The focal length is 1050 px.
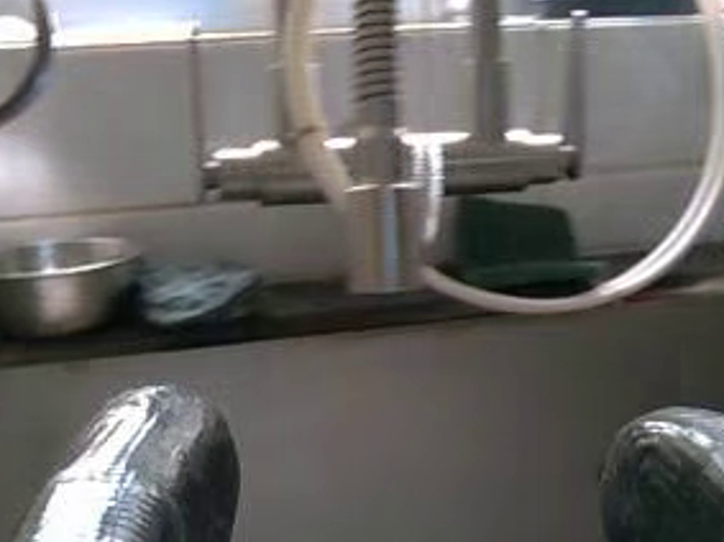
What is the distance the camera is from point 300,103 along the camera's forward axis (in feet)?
1.529

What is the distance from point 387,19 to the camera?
1.022 ft

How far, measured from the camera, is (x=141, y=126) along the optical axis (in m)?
0.500

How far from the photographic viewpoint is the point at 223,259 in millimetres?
511

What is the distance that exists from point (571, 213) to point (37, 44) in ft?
0.929

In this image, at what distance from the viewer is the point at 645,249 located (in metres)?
0.573

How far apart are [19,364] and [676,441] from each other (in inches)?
15.83

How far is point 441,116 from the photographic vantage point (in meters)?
0.517

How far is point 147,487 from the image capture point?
0.244 feet

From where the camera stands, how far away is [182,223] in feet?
1.666

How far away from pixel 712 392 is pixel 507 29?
21.3 cm

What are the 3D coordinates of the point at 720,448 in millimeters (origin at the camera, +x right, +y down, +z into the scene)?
(30, 15, 86)

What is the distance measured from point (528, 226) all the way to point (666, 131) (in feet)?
0.319

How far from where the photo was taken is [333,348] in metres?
0.480

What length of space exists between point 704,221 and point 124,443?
1.602 feet

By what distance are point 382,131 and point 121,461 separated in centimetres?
23.9

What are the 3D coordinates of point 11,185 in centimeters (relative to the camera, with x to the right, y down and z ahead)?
(-16.5, -4.0, 49.1)

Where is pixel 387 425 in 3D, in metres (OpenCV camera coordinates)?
(0.013, 0.075, 0.495)
